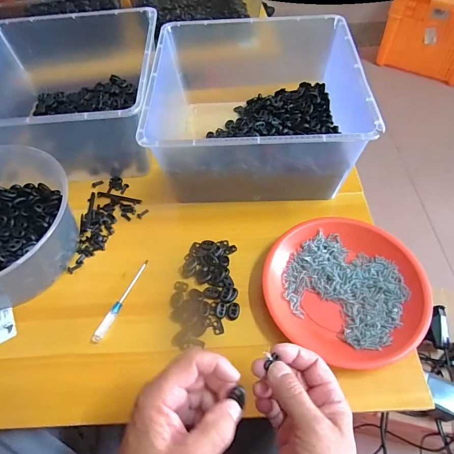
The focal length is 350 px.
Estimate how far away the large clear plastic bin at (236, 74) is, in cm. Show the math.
Edges: (136, 128), (385, 128)
Actual span across the line of sight ≈ 39.5 cm
Span in the image = 385 - 136 = 249 px
Distance from the camera = focal length · actual span / span in the image = 350 · 39.5 / 249 = 55.5 cm
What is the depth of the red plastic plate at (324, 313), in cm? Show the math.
Edges: (263, 293), (432, 293)
Actual span across the line of sight ≈ 21.1 cm
Span in the image = 432 - 263 = 169 px
Distance from the camera = focal length · actual span / span in the image = 350 · 21.1 / 169 = 43.7 cm
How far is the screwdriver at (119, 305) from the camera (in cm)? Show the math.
Edges: (147, 261), (94, 342)
Actual span across the line of sight ≈ 12.7 cm
Span in the image = √((147 - 94)² + (342 - 261)²) = 97 px
Distance from the camera = focal length · actual span / span in the image = 350 · 12.7 / 97 = 45.8 cm
